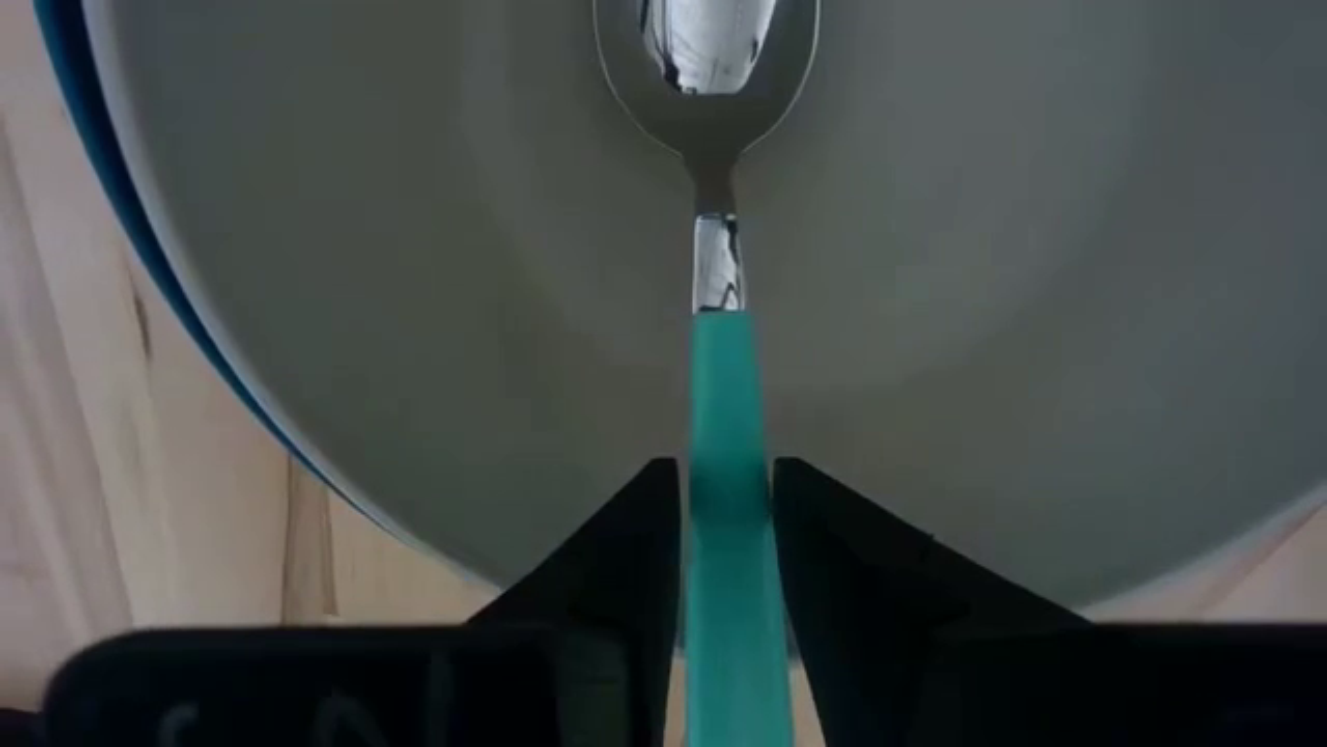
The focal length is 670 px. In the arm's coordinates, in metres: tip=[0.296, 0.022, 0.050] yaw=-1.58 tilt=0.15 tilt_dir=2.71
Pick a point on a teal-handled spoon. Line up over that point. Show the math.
Teal-handled spoon: pixel (722, 395)
Where the gripper would land: (730, 497)
Error right in the image ≈ -0.001 m
Error up in the image ≈ 0.018 m
Image right, in the arm's axes = (cos(yaw), sin(yaw)) = (cos(-1.58), sin(-1.58)) = (-0.009, -1.000)
Image up, in the arm's axes = (-sin(yaw), cos(yaw)) = (1.000, -0.009)
Move = error right · image right + error up · image up = -0.001 · (-0.009, -1.000) + 0.018 · (1.000, -0.009) = (0.018, 0.001) m
Target = tip + move = (0.296, 0.022) + (0.018, 0.001) = (0.314, 0.023) m
Length of the move = √(0.018² + 0.001²) = 0.018 m
Lined up already (within 0.02 m)? 0.018 < 0.02, so yes
